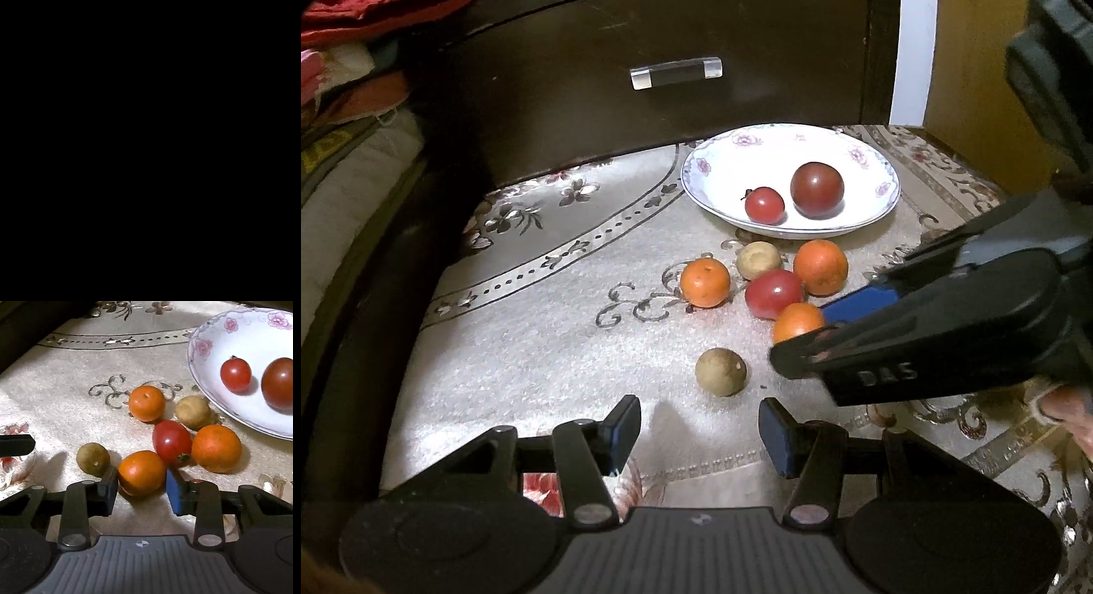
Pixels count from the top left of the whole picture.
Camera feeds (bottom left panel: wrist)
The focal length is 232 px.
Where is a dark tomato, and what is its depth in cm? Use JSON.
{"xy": [285, 383], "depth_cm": 14.9}
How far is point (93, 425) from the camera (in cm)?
20.7
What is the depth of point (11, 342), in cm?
29.4
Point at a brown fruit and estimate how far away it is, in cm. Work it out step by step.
Location: (93, 458)
Edges: (82, 472), (103, 447)
Size in pixels = sqrt((103 - 82)**2 + (472 - 447)**2) = 33 px
Real size ~ 2.5 cm
Distance = focal length * real size / size in pixels = 232 * 2.5 / 33 = 17.6 cm
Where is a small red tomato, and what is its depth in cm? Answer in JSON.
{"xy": [235, 374], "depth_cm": 18.0}
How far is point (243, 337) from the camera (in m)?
0.230
